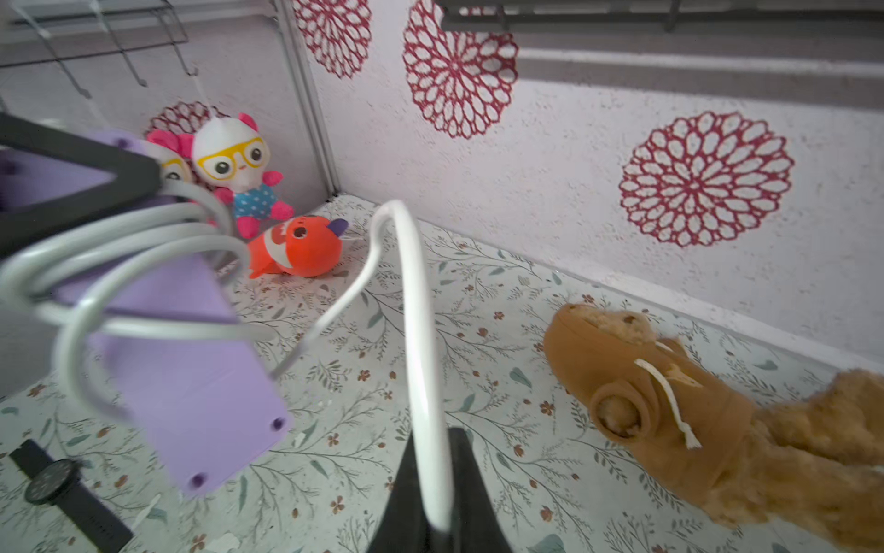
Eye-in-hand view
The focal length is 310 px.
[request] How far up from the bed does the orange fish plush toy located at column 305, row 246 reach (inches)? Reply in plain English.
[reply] The orange fish plush toy located at column 305, row 246 stands 3.8 in high.
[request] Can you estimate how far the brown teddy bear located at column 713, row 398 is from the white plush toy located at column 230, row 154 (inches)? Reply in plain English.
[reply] The estimated distance from the brown teddy bear located at column 713, row 398 to the white plush toy located at column 230, row 154 is 28.4 in.
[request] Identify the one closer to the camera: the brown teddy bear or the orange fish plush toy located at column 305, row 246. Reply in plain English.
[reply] Of the two, the brown teddy bear and the orange fish plush toy located at column 305, row 246, the one nearest the camera is the brown teddy bear.
